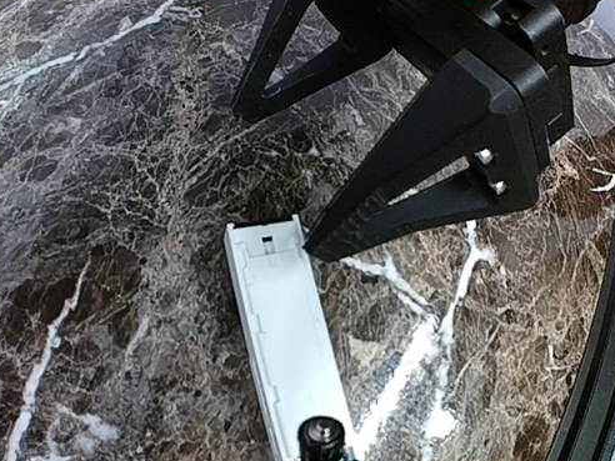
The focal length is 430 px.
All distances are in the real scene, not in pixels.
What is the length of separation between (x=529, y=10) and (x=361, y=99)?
0.491 ft

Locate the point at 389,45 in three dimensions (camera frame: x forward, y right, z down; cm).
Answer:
(19.2, 3.9, -9.0)

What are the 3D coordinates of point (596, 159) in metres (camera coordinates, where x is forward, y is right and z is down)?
(0.292, 0.235, -0.061)

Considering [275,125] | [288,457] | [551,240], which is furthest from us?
[551,240]

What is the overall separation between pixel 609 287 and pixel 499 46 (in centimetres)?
23.6

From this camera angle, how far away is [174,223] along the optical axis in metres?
0.182

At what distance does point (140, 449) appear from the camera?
144 mm

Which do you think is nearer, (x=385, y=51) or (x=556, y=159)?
(x=385, y=51)

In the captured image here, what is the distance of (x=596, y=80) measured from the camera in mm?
346

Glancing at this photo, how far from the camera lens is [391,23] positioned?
171 millimetres

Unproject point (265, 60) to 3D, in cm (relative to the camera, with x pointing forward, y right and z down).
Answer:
(17.0, -1.8, -7.1)

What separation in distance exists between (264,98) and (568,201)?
0.709 feet

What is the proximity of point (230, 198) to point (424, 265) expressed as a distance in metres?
0.100

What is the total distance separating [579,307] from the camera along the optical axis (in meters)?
0.228

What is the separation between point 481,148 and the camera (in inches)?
4.03

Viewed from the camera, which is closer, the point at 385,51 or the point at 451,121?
the point at 451,121

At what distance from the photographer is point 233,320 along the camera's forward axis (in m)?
0.173

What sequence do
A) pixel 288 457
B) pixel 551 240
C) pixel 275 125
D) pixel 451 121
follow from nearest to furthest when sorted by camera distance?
pixel 451 121
pixel 288 457
pixel 275 125
pixel 551 240

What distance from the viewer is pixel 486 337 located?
7.96 inches

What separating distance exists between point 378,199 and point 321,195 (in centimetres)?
8.8

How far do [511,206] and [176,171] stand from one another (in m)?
0.143

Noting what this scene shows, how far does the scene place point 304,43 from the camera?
24.4 centimetres

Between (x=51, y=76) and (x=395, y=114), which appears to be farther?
(x=395, y=114)
